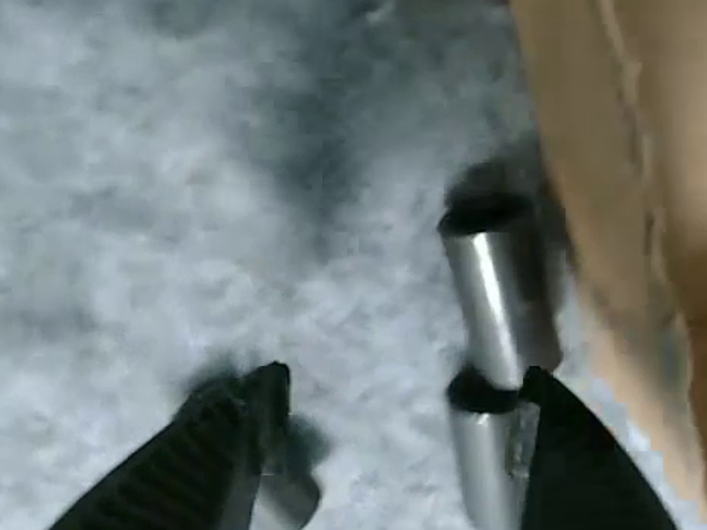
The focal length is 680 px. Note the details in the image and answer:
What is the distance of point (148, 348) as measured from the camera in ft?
0.481

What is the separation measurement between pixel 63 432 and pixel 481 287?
9.8cm

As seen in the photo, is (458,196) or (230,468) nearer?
(230,468)

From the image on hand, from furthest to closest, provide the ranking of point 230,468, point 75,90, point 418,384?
point 418,384 → point 75,90 → point 230,468

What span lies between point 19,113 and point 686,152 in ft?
0.427

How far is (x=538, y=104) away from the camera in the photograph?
132 millimetres

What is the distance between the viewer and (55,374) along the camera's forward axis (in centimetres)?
14.7

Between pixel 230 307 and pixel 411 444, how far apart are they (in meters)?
0.055

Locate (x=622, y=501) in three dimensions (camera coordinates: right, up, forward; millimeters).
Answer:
(37, -33, 96)

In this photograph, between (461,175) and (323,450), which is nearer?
(461,175)

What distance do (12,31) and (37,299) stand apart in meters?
0.053

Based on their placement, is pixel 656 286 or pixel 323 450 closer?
pixel 656 286

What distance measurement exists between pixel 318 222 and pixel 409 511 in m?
0.080

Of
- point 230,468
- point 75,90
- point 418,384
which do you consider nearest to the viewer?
point 230,468

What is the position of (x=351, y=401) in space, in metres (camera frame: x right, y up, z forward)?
(0.000, -0.031, 0.157)

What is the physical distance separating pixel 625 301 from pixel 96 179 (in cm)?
9.9

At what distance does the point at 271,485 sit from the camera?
147 millimetres

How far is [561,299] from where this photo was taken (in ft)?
0.502

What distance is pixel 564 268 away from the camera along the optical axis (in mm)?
150

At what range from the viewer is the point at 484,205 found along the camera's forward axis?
0.141 meters

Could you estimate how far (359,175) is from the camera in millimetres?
137

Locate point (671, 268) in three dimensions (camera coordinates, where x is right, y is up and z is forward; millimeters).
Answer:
(69, -1, 151)

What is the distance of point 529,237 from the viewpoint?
0.133 metres
